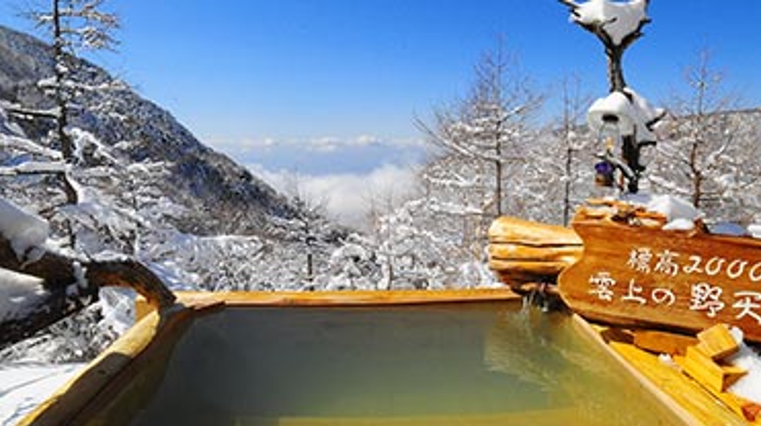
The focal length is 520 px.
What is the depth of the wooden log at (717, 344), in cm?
243.1
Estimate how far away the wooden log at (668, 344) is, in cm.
289.5
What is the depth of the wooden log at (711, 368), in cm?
236.3
